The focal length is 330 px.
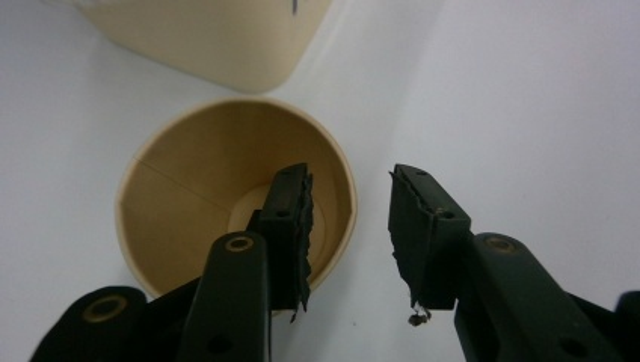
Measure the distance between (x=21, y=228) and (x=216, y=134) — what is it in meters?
0.151

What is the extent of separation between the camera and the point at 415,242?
8.3 centimetres

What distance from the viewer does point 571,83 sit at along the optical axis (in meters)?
0.197

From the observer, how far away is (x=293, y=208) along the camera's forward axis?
0.261 ft

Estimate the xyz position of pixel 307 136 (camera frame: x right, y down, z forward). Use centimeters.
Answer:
(-0.5, -1.7, 12.7)

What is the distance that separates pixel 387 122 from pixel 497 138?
64 millimetres

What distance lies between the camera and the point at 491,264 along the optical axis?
2.51 inches

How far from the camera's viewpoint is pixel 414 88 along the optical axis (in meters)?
0.201

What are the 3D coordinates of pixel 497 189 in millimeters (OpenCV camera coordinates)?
(99, 4, 183)

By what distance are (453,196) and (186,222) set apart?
0.453 ft

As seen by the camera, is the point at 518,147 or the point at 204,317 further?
the point at 518,147

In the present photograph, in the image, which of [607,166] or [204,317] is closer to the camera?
[204,317]

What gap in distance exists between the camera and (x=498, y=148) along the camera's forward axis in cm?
18.9

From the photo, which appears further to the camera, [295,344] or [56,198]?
[56,198]

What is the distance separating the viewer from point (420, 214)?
0.080 metres

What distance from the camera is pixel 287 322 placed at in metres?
0.169

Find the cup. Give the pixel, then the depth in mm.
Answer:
(187,196), 140 mm

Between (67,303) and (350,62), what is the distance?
21.3 cm
